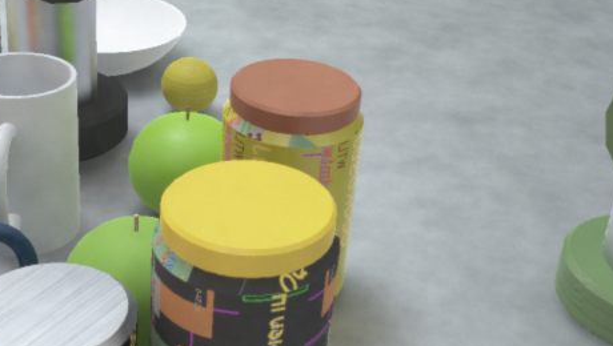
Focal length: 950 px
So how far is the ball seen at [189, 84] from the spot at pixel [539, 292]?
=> The distance of the ball seen at [189, 84] from the spot at pixel [539, 292] is about 338 millimetres.
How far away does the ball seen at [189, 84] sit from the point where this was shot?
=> The distance from the camera to the ball seen at [189, 84] is 799 millimetres.
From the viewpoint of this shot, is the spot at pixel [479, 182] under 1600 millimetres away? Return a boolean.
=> True
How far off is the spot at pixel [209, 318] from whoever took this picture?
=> The picture puts the spot at pixel [209, 318] at a depth of 414 millimetres.
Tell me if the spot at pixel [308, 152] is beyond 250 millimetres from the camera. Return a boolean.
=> True
